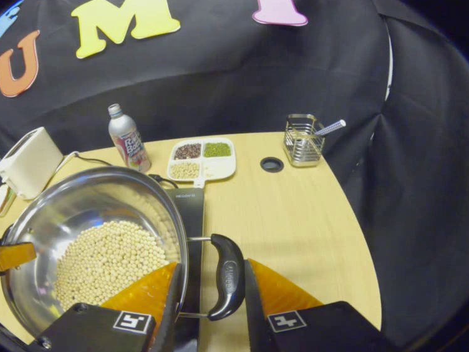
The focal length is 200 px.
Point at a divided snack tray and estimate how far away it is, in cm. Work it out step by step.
Pixel: (219, 166)
Edge pixels: (167, 164), (235, 160)
Size in pixels = √((235 - 167)² + (164 - 160)²) = 68 px
Physical size ≈ 16.3 cm
Distance = focal length · physical size / size in pixels = 200 · 16.3 / 68 = 47.9 cm
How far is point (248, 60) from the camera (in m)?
0.48
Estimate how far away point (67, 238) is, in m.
0.24
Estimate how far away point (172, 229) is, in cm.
19.0
